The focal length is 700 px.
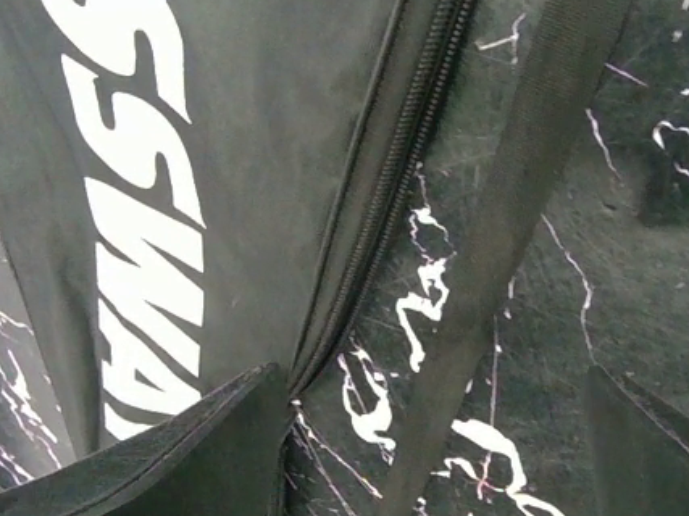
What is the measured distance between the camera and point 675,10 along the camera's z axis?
14.3 cm

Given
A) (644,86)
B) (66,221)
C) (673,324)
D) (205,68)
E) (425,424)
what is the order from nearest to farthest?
(644,86) < (673,324) < (205,68) < (425,424) < (66,221)

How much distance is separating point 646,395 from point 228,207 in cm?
15.5

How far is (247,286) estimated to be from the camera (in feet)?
0.821

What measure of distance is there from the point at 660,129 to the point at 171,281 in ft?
0.593

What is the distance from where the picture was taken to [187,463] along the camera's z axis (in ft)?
0.313

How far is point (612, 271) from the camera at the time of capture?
0.182 m

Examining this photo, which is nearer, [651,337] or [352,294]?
[651,337]

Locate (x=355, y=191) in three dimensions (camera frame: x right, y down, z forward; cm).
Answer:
(0.4, -1.9, 20.2)

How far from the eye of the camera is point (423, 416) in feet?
0.816

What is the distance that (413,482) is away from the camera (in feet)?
0.893

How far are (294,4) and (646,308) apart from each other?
12.3 centimetres

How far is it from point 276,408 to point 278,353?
0.384 feet

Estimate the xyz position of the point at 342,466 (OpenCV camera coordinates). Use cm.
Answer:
(0.0, 8.7, 28.8)

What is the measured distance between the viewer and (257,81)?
7.91 inches

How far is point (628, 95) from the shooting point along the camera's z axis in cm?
15.7

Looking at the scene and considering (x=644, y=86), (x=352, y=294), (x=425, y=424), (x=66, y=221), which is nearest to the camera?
(x=644, y=86)

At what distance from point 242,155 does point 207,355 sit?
3.80 inches

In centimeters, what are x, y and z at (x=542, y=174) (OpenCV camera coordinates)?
(5.2, -2.2, 17.8)

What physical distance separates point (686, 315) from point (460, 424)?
0.093 m

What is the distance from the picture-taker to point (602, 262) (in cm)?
18.2

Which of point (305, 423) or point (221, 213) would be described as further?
point (305, 423)

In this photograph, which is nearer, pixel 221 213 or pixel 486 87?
pixel 486 87
